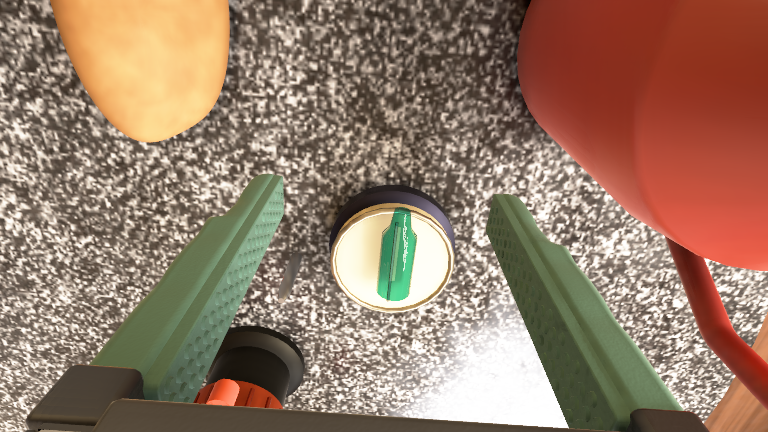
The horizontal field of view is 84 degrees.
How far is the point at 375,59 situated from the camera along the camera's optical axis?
36.7 centimetres

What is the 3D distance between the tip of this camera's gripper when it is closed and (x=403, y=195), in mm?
237

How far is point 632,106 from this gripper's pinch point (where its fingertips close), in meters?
0.12

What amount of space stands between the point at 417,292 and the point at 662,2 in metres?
0.31

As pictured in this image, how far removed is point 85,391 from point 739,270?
58.7 centimetres

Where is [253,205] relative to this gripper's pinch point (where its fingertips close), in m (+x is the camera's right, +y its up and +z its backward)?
(-0.043, -0.002, 0.031)

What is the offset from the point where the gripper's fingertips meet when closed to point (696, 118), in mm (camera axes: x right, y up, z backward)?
(124, 34, -3)

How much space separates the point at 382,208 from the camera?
38.2 centimetres

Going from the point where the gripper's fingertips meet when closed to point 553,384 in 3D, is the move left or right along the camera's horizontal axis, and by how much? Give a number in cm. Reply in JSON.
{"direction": "right", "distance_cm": 3.9}

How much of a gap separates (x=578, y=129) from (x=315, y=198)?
0.849 ft

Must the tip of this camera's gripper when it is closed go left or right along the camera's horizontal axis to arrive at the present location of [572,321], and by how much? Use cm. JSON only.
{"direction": "right", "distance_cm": 4.3}

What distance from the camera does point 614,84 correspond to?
0.20 meters

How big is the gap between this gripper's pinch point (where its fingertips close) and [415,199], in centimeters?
23.9

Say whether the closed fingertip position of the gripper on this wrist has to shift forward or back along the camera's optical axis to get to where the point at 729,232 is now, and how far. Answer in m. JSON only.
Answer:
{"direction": "forward", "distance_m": 0.024}

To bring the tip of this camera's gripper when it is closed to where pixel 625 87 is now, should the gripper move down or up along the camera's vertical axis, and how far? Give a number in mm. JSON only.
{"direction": "up", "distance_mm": 53}

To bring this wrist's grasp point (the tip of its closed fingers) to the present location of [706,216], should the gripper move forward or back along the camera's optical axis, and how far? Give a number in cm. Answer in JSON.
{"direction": "forward", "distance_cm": 2.3}

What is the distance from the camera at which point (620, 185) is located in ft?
0.73

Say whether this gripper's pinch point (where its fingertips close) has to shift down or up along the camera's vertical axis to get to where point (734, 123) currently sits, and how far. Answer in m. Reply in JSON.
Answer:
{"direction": "up", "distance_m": 0.030}

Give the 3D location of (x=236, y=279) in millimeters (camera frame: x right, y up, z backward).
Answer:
(-39, -17, -112)

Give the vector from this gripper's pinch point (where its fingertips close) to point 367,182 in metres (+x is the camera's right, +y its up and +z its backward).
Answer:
(-0.018, 0.028, -0.251)
